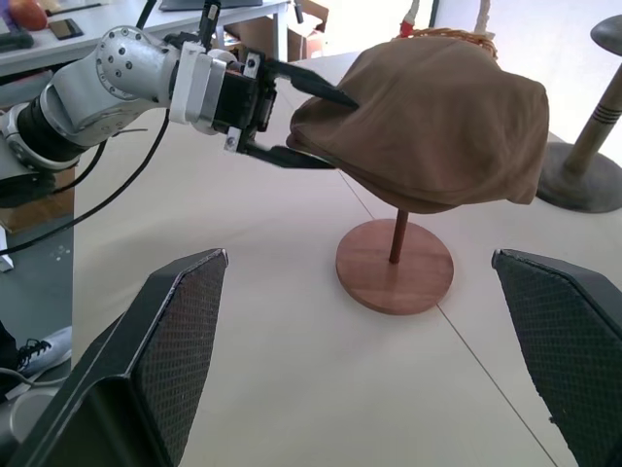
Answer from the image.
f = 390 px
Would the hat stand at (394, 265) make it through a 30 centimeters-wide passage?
yes
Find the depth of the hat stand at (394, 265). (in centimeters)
approximately 44 centimeters
